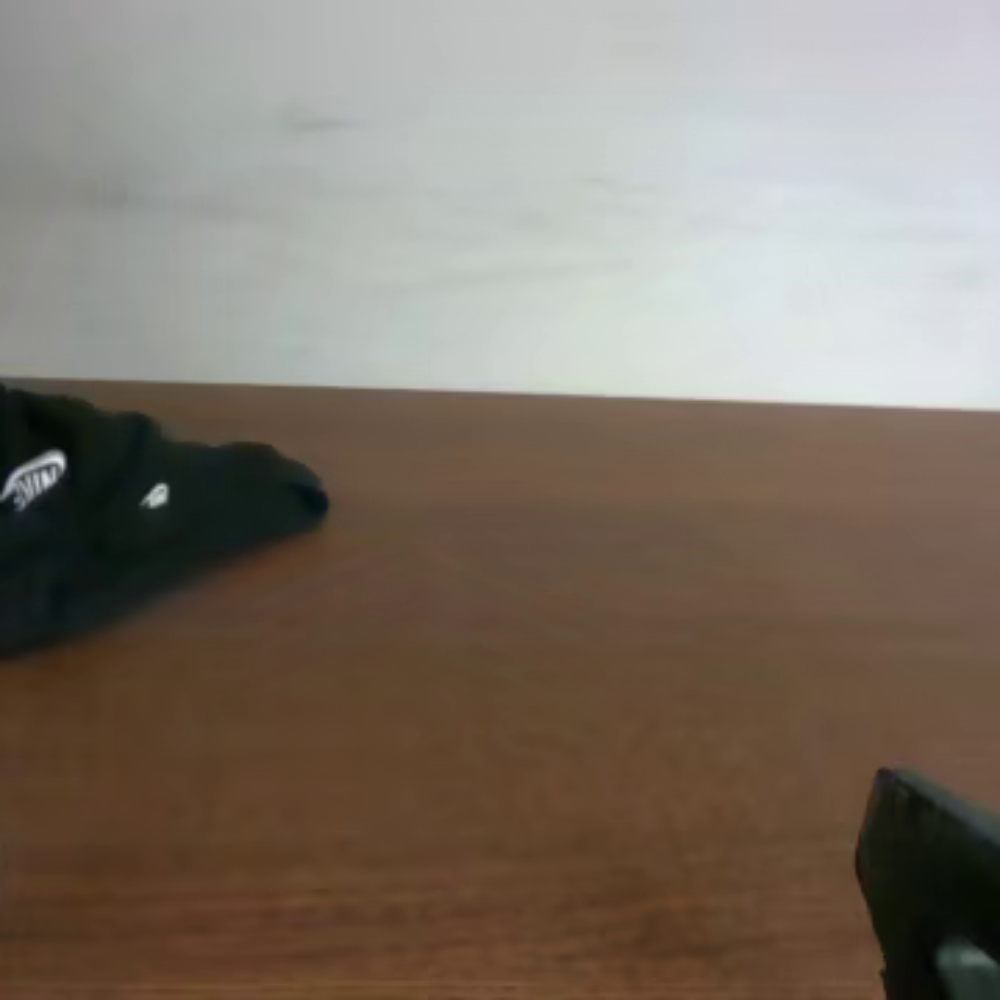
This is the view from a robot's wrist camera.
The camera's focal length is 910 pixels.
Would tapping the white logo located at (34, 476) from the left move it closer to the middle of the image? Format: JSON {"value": "yes"}
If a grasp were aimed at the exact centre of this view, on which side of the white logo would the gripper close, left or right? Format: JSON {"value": "right"}
